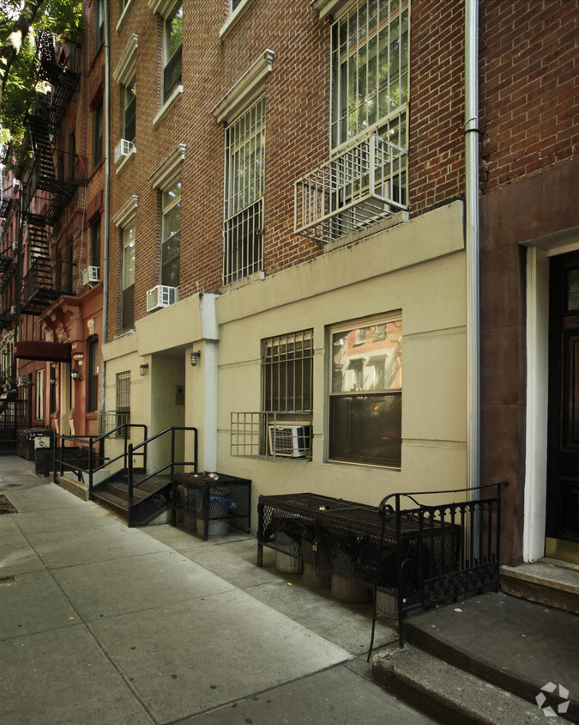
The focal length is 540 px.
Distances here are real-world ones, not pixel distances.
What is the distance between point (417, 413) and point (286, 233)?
3254mm

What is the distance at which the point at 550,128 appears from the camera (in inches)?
166

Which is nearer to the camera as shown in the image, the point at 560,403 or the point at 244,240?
the point at 560,403

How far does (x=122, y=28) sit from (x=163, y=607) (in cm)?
1352

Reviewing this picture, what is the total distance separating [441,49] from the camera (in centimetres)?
514

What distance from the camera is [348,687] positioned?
11.3ft

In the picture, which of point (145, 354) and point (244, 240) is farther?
point (145, 354)

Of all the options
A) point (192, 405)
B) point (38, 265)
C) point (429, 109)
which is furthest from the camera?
point (38, 265)

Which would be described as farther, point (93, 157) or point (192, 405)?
point (93, 157)

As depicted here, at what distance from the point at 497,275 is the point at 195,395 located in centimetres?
550

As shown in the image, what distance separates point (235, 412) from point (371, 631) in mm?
4399

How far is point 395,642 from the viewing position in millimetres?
4008

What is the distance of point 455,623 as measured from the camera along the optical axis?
145 inches

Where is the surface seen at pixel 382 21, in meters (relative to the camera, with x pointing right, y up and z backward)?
(1.04, 3.79, -5.98)

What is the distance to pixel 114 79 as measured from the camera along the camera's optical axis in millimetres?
13391

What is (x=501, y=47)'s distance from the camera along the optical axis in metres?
4.57

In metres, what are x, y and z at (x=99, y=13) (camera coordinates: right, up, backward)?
(-5.37, 9.87, -15.24)

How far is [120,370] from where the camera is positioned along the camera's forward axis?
489 inches

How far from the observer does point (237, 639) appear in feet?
13.5

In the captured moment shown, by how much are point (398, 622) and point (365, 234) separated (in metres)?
3.78

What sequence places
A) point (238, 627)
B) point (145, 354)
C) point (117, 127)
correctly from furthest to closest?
point (117, 127) → point (145, 354) → point (238, 627)

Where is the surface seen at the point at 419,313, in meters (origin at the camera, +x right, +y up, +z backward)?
(1.24, 0.46, -5.16)

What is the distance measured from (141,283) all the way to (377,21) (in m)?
7.10
